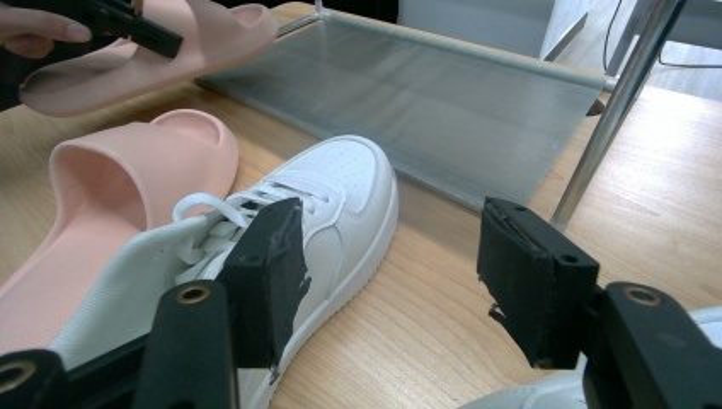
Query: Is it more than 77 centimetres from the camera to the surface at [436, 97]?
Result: no
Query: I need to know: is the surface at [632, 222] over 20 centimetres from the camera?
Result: yes
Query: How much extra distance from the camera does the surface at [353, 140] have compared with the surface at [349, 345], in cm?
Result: 5.0 centimetres
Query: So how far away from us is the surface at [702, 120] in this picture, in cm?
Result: 36.6 centimetres
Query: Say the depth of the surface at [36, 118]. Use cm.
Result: 43.8 centimetres
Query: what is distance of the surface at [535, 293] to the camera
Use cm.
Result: 7.6 centimetres
